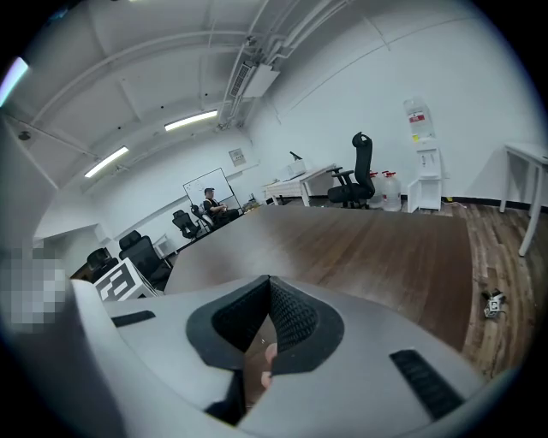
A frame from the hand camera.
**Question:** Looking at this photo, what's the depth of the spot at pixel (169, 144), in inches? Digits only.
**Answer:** 110.3

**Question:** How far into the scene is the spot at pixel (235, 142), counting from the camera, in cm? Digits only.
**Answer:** 388.0

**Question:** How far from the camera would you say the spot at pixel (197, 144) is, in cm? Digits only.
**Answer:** 334.5

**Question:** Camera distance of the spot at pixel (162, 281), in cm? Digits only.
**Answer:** 118.4

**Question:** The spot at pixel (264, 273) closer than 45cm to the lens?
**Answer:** Yes

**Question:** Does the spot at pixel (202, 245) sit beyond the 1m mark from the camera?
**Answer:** No

